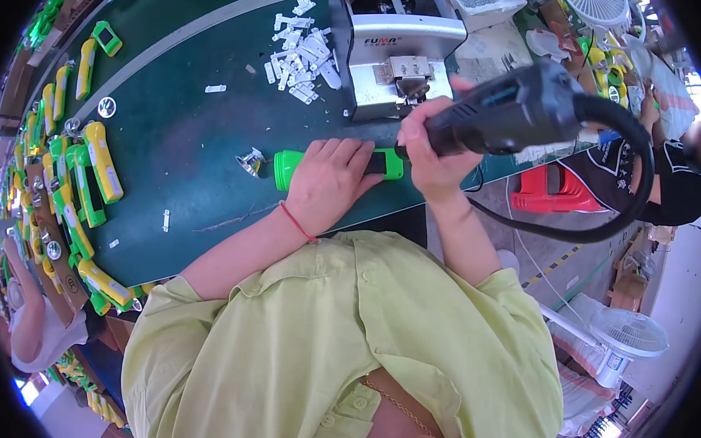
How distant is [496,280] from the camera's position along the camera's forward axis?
0.272 m

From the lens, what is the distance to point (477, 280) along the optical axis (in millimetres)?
278

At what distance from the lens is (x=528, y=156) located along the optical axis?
1.148ft

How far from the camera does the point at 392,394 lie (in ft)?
0.495

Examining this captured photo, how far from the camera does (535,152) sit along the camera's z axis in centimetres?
35.1

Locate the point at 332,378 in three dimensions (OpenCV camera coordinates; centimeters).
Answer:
(-1.2, 10.7, 13.7)

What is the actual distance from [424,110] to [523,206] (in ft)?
4.004

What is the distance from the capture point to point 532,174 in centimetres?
98.7

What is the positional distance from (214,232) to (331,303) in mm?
238

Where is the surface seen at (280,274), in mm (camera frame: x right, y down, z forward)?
(-69, 55, 227)

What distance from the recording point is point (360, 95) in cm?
24.0

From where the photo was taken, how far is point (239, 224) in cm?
32.9

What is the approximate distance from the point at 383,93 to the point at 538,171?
1.178 metres

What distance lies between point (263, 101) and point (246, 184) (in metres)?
0.122

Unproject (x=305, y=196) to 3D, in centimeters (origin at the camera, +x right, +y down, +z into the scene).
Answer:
(-4.8, -2.3, 25.6)

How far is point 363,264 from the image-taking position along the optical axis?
0.811ft

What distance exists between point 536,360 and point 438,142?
0.761 ft
